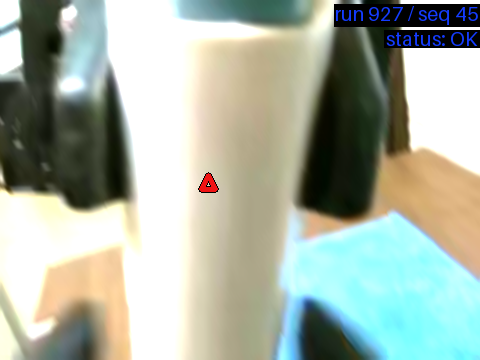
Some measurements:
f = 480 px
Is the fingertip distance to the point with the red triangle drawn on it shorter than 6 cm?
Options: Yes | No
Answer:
Yes
